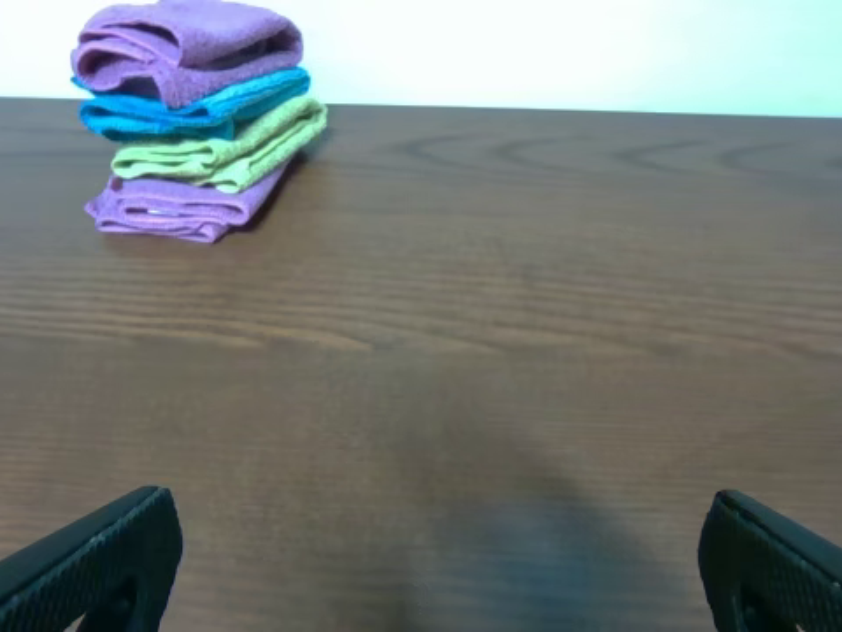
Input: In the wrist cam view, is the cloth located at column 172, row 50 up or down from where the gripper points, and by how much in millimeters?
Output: 66 up
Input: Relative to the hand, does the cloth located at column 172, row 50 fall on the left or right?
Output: left
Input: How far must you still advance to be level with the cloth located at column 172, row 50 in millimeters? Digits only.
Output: 330
